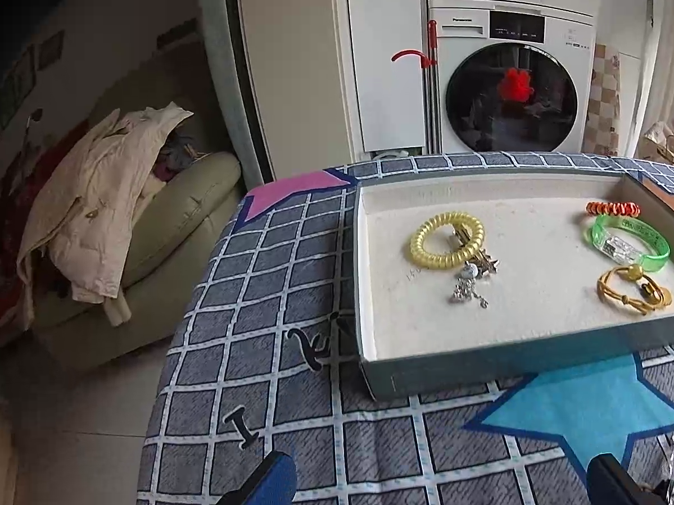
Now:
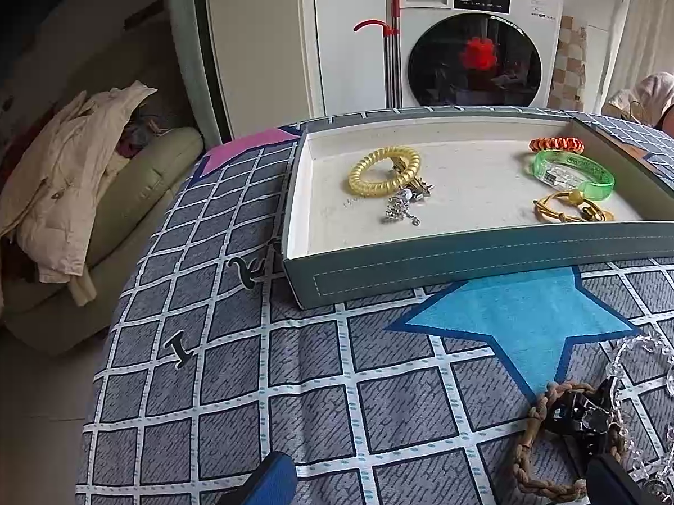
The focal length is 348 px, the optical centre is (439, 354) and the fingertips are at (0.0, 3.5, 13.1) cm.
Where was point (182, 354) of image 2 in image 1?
[246, 433]
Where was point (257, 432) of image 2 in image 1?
out of view
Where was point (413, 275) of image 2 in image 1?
[486, 371]
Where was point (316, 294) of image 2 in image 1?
[392, 390]
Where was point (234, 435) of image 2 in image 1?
out of view
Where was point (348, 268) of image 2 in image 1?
[425, 368]
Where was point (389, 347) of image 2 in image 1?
[466, 448]
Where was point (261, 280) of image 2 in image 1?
[328, 362]
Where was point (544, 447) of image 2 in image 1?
out of view
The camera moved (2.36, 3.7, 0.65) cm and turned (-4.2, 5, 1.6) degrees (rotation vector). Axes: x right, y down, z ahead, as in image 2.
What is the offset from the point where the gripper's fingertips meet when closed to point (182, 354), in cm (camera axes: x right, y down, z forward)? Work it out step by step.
In image 1: (246, 433)
Lens distortion: too large to triangulate
Depth ≈ 16.1 cm
Right of the camera ≈ -14.8 cm
Down from the camera ≈ 0.0 cm
Offset = (right, down, depth) − fingertips = (-14.8, 0.0, 16.1) − (0.0, 3.5, 13.1) = (-14.8, -3.5, 3.0) cm
Would the fingertips close on that exact spot? no
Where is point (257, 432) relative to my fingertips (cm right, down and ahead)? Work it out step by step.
In image 1: out of view, so can't triangulate
Depth ≈ 13.7 cm
Right of the camera ≈ -8.1 cm
Down from the camera ≈ 3.5 cm
Offset = (right, down, depth) − fingertips = (-8.1, 3.5, 13.7) − (0.0, 3.5, 13.1) = (-8.1, 0.0, 0.6) cm
Would the fingertips close on that exact spot? no
